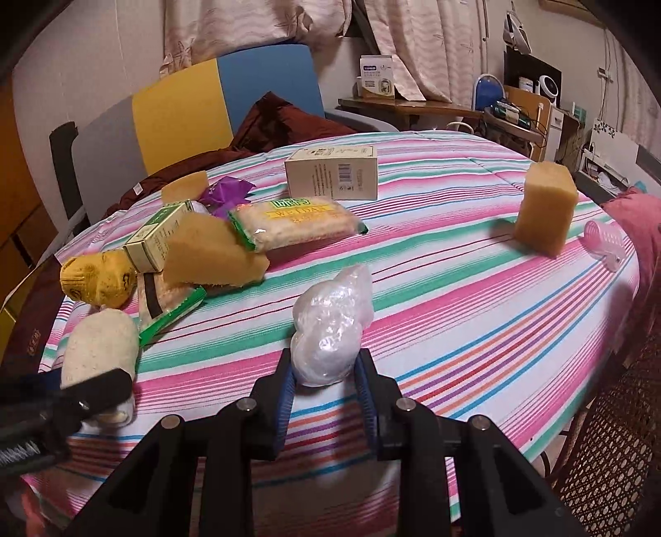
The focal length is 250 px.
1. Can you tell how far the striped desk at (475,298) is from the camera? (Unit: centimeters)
Estimated at 14.8 centimeters.
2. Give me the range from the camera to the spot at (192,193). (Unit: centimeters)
It's roughly 27.2 centimeters from the lens.
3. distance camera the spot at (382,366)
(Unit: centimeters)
I'd estimate 12.6 centimeters.
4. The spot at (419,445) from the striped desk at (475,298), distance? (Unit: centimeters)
roughly 12.5 centimeters
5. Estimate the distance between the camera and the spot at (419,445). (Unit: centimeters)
5.6 centimeters.
